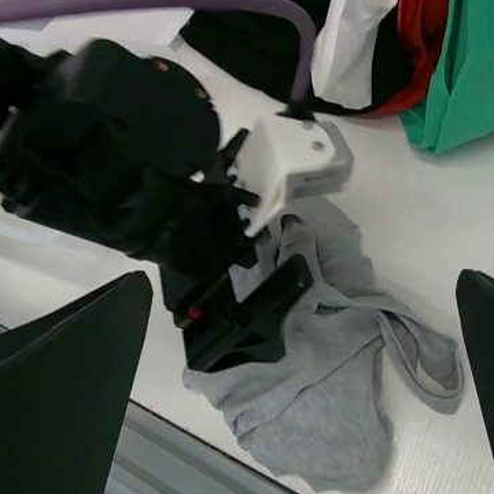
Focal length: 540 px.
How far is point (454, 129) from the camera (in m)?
0.500
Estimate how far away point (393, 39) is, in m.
0.483
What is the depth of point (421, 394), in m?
0.440
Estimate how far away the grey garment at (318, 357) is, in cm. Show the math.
True size: about 16.8 cm
Opposite edges: (236, 434), (386, 295)
Size in the image = sqrt((386 - 236)^2 + (434 - 295)^2) = 205 px
Distance = focal length * true size / size in the image = 540 * 16.8 / 205 = 44.3 cm
